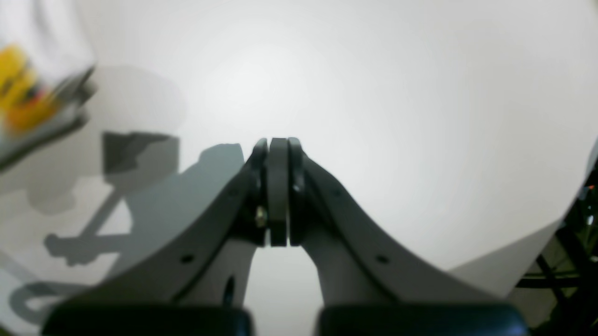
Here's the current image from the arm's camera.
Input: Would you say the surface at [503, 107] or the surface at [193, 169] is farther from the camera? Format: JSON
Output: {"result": "surface at [503, 107]"}
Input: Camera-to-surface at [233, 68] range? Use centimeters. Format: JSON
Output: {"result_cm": 16.8}
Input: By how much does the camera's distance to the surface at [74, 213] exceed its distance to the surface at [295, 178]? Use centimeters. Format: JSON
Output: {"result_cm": 6.2}
